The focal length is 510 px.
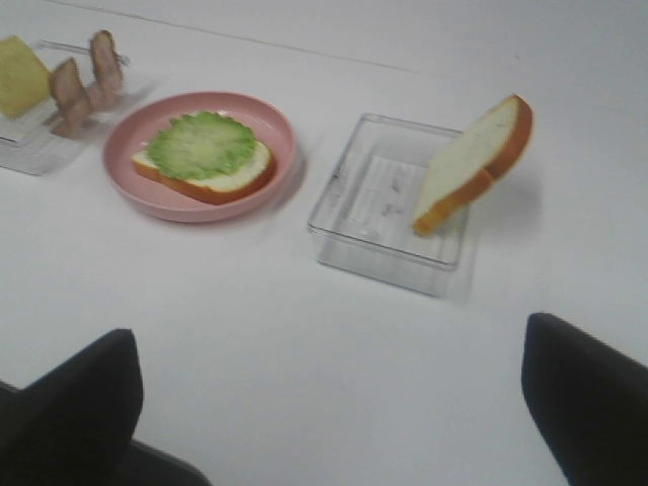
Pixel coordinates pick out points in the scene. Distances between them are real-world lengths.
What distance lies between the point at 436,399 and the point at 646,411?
31.8 centimetres

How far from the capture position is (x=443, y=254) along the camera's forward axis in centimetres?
48.0

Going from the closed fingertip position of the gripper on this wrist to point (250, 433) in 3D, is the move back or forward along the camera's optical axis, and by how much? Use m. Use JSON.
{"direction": "forward", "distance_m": 0.241}

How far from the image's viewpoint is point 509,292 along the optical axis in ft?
1.480

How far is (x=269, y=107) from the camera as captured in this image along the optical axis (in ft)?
1.936

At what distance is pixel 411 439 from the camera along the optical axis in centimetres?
35.9

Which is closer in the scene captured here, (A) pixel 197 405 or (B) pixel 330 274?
(A) pixel 197 405

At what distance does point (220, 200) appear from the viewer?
509 mm

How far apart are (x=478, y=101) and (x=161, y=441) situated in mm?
542

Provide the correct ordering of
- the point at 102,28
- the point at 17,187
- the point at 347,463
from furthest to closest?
the point at 102,28 > the point at 17,187 > the point at 347,463

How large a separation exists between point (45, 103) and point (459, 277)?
556 millimetres

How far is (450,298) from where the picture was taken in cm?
44.6

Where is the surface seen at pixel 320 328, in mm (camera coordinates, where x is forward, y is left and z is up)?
(422, 3, -87)

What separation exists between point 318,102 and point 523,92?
0.277m

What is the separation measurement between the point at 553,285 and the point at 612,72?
428mm

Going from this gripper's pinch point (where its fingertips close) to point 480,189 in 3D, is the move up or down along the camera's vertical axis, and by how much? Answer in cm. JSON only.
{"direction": "up", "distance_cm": 6.1}

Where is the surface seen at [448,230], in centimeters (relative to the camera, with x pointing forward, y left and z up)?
(49.9, -12.2, -0.6)

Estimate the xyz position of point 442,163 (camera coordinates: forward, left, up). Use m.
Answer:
(0.518, -0.122, 0.062)

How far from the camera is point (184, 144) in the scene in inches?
21.43

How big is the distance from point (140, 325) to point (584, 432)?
0.386 metres

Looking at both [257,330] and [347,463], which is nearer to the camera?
[347,463]

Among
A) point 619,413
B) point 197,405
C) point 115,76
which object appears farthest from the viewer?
point 115,76

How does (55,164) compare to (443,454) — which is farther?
(55,164)

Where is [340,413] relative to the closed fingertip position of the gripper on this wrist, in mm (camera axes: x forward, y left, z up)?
(251, -12, -107)

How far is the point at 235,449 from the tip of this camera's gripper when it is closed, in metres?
0.272

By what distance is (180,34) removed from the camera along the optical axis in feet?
2.573

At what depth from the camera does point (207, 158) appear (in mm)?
529
